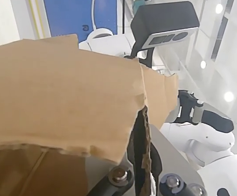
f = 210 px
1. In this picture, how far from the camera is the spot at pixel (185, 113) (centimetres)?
26.0 cm
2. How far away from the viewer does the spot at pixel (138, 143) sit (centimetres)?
11.3 cm
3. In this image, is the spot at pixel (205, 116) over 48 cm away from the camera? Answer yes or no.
no
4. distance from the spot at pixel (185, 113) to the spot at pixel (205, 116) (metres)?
0.026 m
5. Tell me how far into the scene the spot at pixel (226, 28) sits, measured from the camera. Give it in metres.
5.071 m
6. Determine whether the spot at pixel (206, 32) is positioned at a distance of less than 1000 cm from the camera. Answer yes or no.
yes
